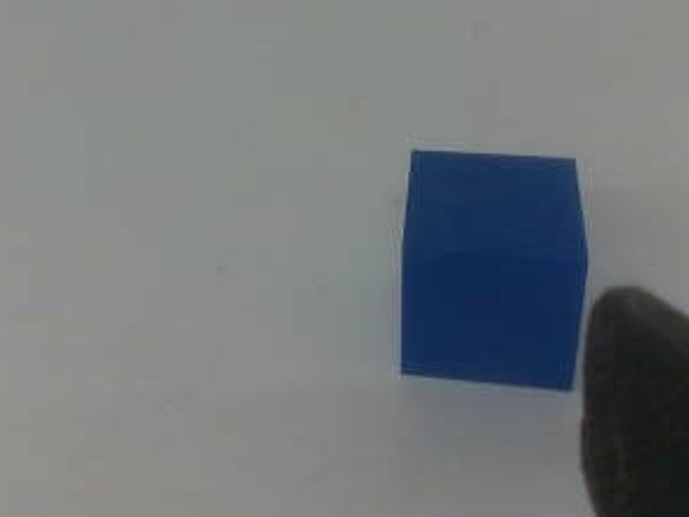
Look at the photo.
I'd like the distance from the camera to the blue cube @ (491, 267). 30.3 centimetres
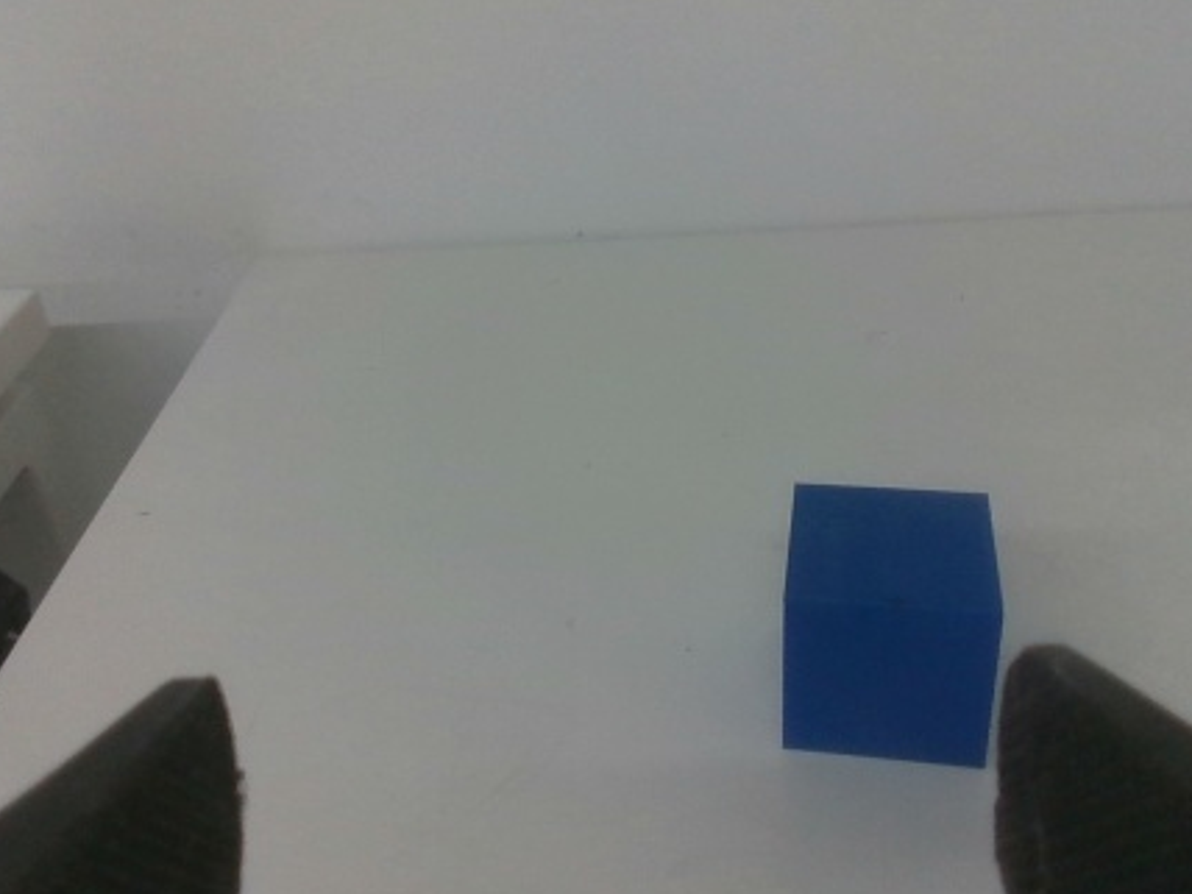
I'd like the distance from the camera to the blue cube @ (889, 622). 30.2 centimetres
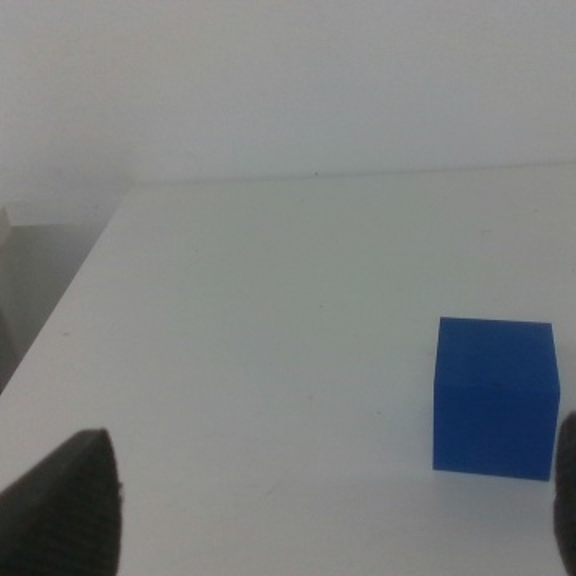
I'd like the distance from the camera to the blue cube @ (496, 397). 30.2 centimetres
